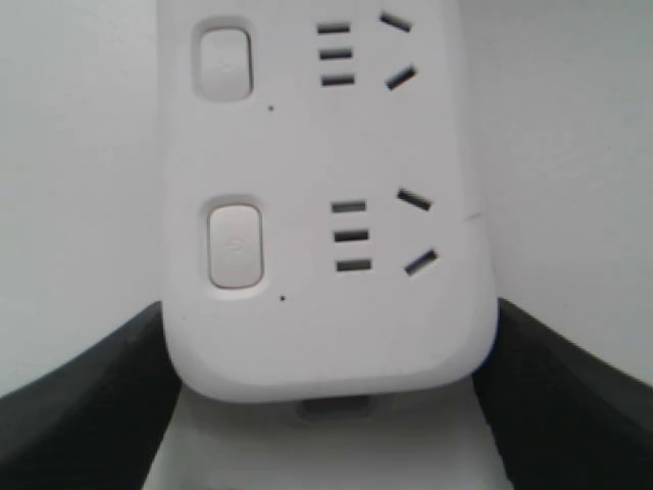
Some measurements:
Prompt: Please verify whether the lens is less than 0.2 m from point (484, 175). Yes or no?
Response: yes

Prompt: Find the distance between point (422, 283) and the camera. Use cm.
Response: approx. 9.7 cm

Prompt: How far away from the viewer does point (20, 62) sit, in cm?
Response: approx. 14.7 cm

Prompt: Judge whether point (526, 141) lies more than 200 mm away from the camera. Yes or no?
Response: no

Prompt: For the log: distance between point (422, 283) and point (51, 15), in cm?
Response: approx. 13.4 cm

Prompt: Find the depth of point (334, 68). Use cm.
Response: approx. 10.6 cm

